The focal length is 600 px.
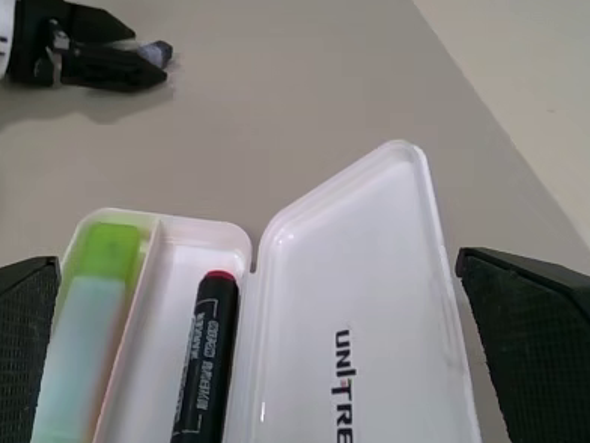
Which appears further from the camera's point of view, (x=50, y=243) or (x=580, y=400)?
(x=50, y=243)

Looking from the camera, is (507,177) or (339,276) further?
(507,177)

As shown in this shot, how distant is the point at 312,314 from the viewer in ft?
0.753

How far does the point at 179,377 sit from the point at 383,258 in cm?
10.1

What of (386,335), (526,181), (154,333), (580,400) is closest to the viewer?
(580,400)

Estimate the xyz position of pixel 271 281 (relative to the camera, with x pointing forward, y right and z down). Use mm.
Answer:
(261, -11, 26)

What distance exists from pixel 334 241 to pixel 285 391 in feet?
0.206

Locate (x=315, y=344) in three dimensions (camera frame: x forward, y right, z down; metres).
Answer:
(0.218, 0.007, 0.044)

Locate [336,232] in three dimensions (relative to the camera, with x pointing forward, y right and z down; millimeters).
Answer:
(246, 16, 5)

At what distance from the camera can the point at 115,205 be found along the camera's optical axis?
320 mm

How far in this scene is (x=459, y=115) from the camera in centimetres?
42.7

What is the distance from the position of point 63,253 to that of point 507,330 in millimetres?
245

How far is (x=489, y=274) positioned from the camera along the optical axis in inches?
3.89

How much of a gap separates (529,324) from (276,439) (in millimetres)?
138

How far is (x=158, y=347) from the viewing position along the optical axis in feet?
0.842

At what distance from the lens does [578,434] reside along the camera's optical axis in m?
0.075

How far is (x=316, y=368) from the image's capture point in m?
0.210

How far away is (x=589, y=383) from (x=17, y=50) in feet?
1.250

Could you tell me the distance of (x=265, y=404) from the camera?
0.721ft

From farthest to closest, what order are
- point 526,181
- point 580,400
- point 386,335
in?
point 526,181, point 386,335, point 580,400

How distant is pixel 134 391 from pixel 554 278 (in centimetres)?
19.6

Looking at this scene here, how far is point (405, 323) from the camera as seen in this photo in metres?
0.188
